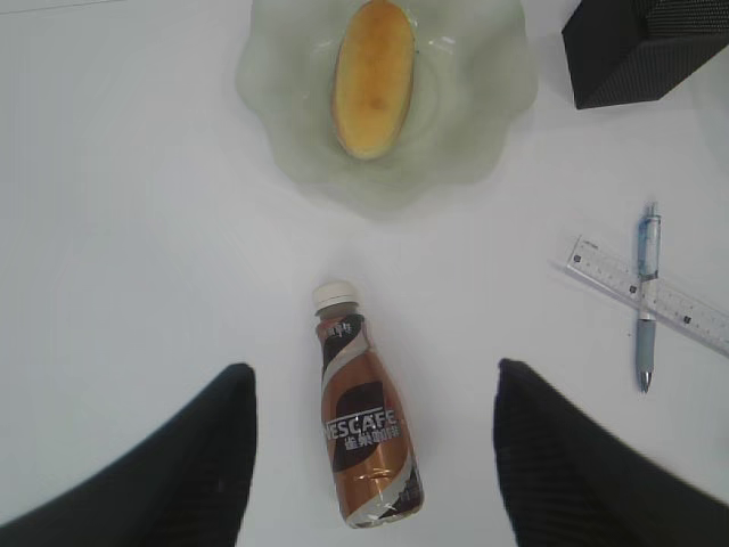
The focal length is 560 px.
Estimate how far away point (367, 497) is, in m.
0.360
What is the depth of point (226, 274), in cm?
44.1
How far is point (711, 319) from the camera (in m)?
0.443
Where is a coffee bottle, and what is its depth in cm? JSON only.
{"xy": [365, 429], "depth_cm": 37.0}
